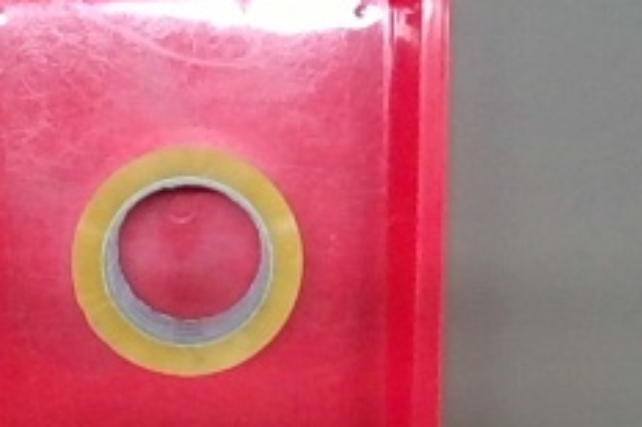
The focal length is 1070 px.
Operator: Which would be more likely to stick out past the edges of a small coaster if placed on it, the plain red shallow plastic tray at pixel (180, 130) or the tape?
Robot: the plain red shallow plastic tray
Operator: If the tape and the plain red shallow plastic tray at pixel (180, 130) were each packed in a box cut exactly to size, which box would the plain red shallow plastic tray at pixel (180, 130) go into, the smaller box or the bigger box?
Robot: the bigger box
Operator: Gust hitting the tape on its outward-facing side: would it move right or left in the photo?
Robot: right
